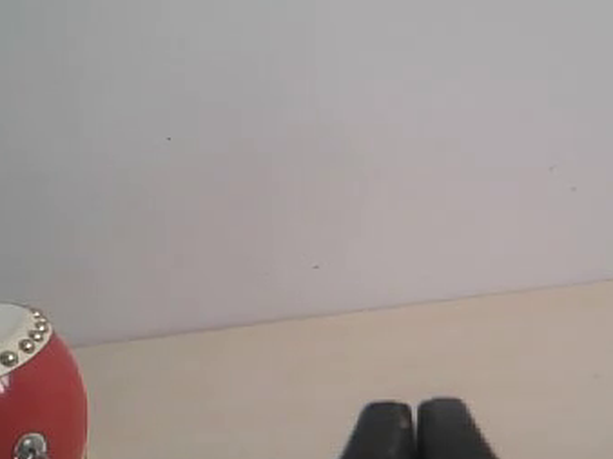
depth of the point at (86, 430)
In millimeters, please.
567mm
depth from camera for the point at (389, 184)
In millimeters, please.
672mm
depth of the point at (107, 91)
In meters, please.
0.668m
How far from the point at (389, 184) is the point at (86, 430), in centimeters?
27.2cm
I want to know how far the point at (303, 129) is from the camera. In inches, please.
26.1in
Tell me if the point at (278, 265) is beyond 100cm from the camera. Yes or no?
no
